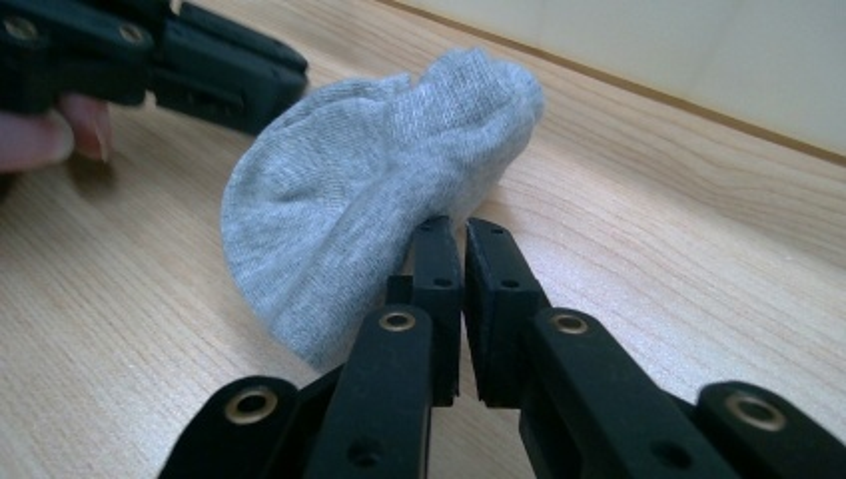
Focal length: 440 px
Based on the photo, the length of the grey sock is estimated at seven centimetres.
